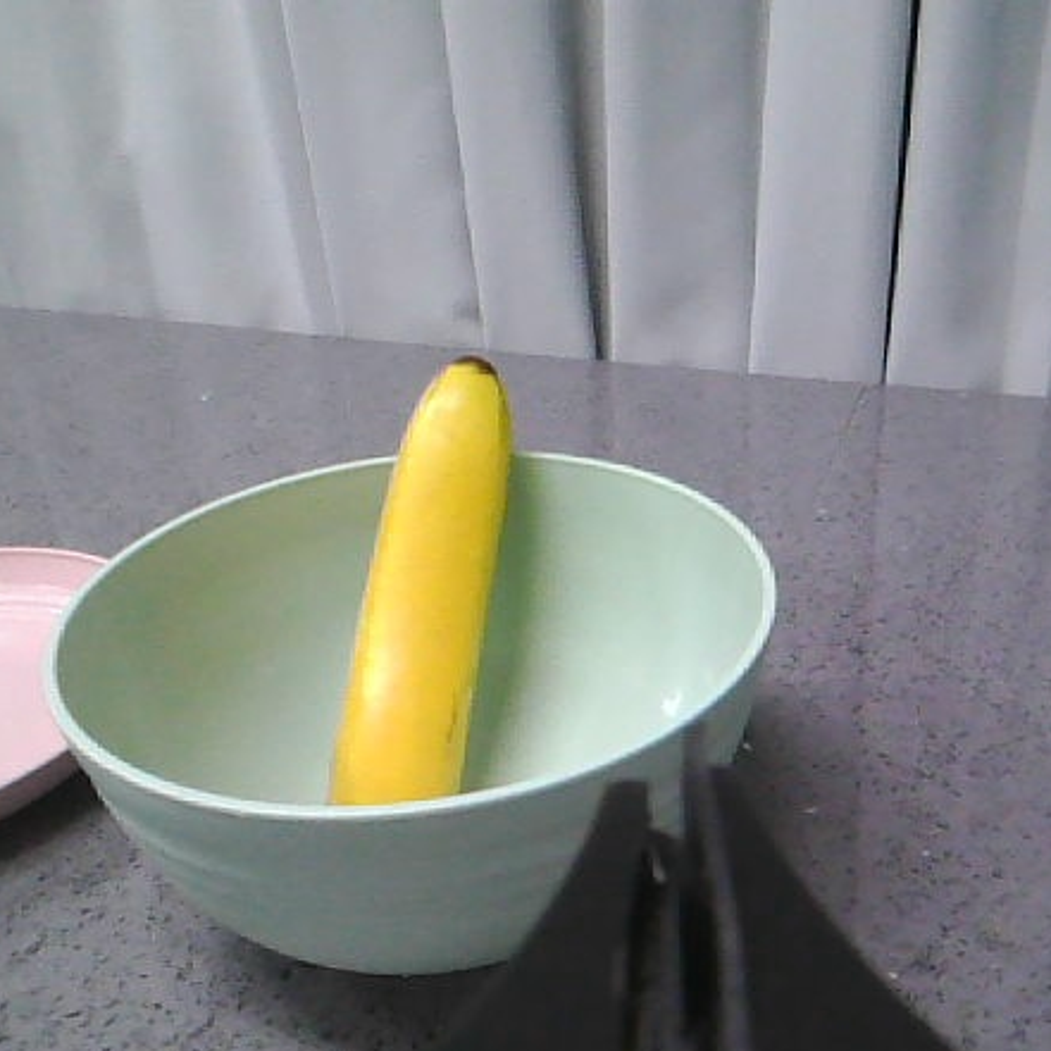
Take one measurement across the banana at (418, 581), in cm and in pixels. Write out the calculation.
Actual span ≈ 3.7 cm
Edges: (370, 574), (488, 593)
Span in pixels = √((488 − 370)² + (593 − 574)²) = 120 px
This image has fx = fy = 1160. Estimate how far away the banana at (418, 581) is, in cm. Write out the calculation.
Depth = focal length × actual span ÷ span in pixels = 1160 × 3.7 ÷ 120 = 35.8 cm
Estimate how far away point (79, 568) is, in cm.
50.4
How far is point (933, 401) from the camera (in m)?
0.729
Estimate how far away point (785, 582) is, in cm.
52.8
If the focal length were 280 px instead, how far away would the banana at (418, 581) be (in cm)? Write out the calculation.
Depth = focal length × actual span ÷ span in pixels = 280 × 3.7 ÷ 120 = 8.6 cm
